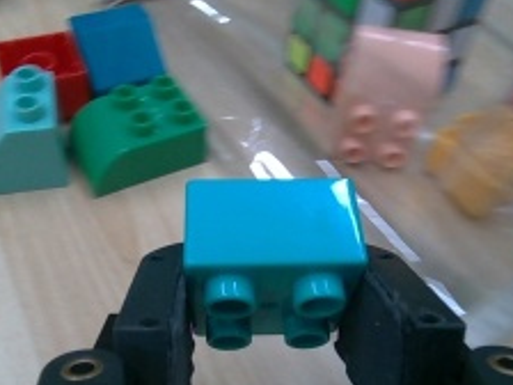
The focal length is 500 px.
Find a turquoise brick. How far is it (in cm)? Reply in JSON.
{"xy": [275, 257], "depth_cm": 7.4}
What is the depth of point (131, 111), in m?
0.188
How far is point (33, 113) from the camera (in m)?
0.165
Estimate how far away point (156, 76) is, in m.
0.193
